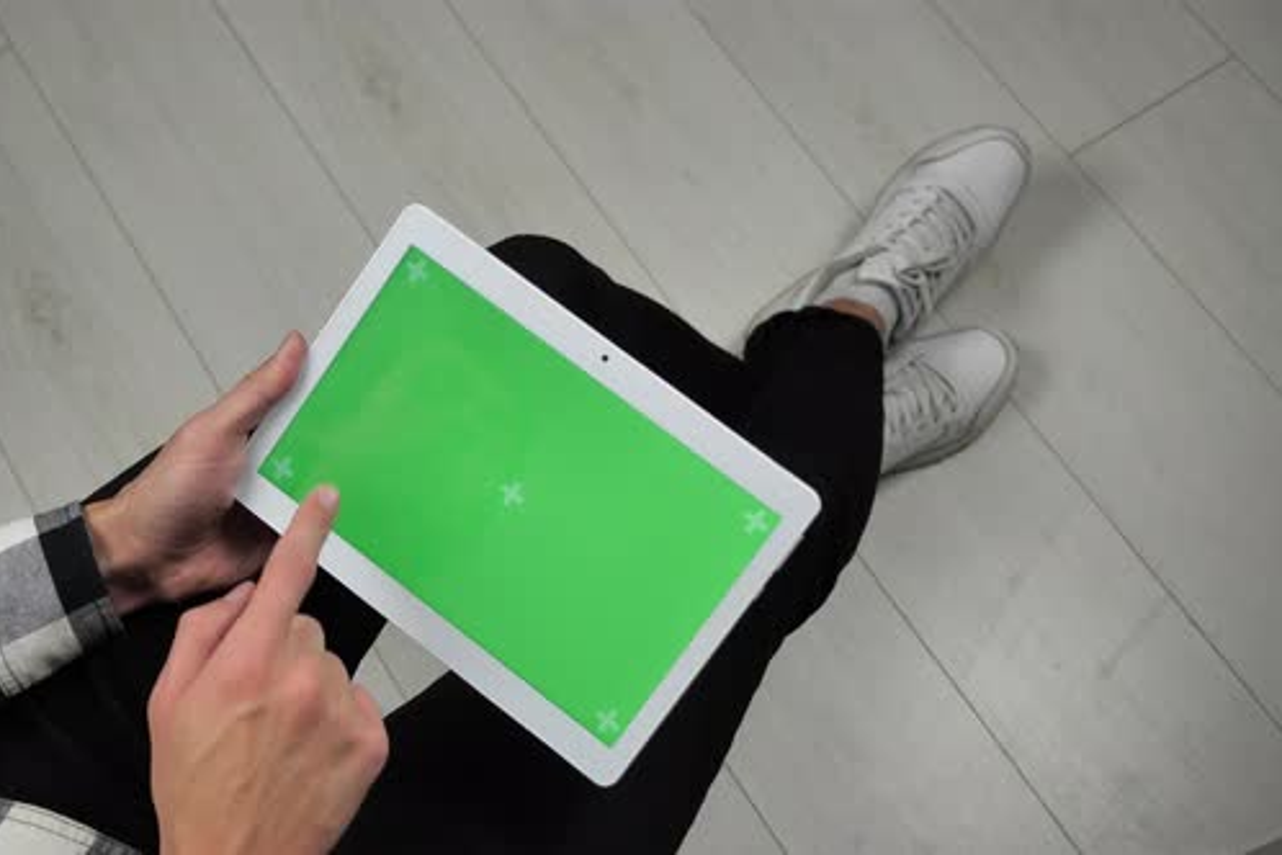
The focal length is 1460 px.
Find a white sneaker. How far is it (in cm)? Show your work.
Position in the image: (930, 225)
Edges: (752, 328), (1020, 140)
Span in the image = √((1020 − 752)² + (328 − 140)²) = 327 px
Real span ≈ 24.8 cm
Distance from the camera = focal length × real span ÷ span in the image = 1460 × 24.8 ÷ 327 = 110.7 cm
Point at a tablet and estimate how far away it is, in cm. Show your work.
Position in the image: (526, 495)
Edges: (330, 320), (706, 660)
Span in the image = √((706 − 330)² + (660 − 320)²) = 507 px
Real span ≈ 27.2 cm
Distance from the camera = focal length × real span ÷ span in the image = 1460 × 27.2 ÷ 507 = 78.3 cm
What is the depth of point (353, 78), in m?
1.211
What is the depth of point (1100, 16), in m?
1.170
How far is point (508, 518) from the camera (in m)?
0.787
